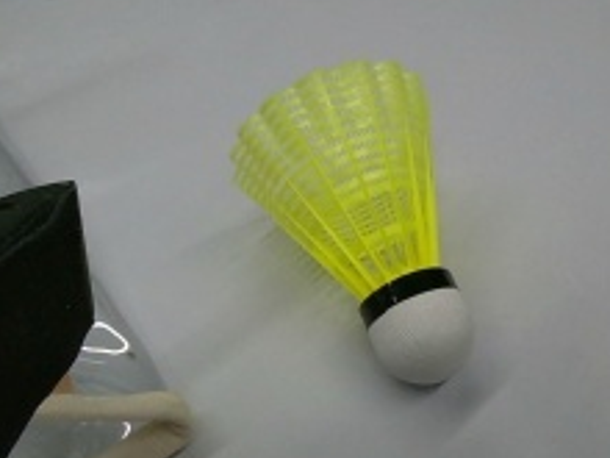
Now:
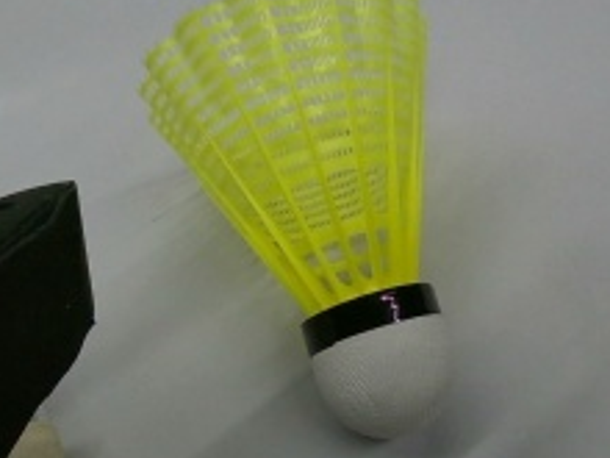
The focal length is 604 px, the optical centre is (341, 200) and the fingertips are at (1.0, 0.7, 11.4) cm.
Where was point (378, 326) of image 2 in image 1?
[416, 294]
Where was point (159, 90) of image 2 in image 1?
[246, 151]
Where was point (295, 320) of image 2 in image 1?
[352, 310]
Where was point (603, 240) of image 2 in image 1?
[577, 246]
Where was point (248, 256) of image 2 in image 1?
[311, 275]
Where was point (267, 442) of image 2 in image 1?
[339, 400]
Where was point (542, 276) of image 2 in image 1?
[533, 274]
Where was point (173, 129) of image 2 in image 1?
[256, 178]
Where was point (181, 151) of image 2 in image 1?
[260, 197]
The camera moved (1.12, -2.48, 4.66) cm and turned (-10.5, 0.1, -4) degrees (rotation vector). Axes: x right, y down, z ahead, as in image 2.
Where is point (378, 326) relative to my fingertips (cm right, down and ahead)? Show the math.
Same point in image 1: (416, 294)
Lens distortion: small
Corrected for the turn = (416, 294) rotated by (10.5, -0.1, 4) degrees = (411, 188)
Parallax in y = 188 - 326 = -138 px
Pixels from centre = 188 - 200 = -12 px
Depth = (focal length × move down - pixels from centre × move ahead) / parallax = (604 × (-2.48) - (-12) × 4.66) / (-138) = (-1497.92 - (-55.92)) / (-138) = -1442 / (-138) = 10.4 cm
Right of the camera = (x - centre x) × depth / focal length = (378 - 341) × 10.4 / 604 = 0.6 cm
Down from the camera = (y - centre y) × depth / focal length = (326 - 200) × 10.4 / 604 = 2.2 cm
From the fingertips = (right, down, depth) - fingertips = (0.6, 2.2, 10.4) - (1.0, 0.7, 11.4) = (-0.4, 1.5, -1.0) cm
If I closed now, would that point be between the fingertips? maybe
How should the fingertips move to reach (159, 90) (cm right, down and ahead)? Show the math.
Same point in image 1: (246, 151)
Lens distortion: small
Corrected for the turn = (246, 151) rotated by (10.5, -0.1, 4) degrees = (249, 30)
Parallax in x = 249 - 159 = 90 px
Pixels from centre = 249 - 341 = -92 px
Depth = (focal length × move right - pixels from centre × move ahead) / parallax = (604 × 1.12 - (-92) × 4.66) / 90 = (676.48 - (-428.72)) / 90 = 1105.2 / 90 = 12.3 cm
Right of the camera = (x - centre x) × depth / focal length = (159 - 341) × 12.3 / 604 = -3.7 cm
Down from the camera = (y - centre y) × depth / focal length = (90 - 200) × 12.3 / 604 = -2.2 cm
From the fingertips = (right, down, depth) - fingertips = (-3.7, -2.2, 12.3) - (1.0, 0.7, 11.4) = (-4.7, -2.9, 0.9) cm
If I closed now, would that point be between the fingertips? no
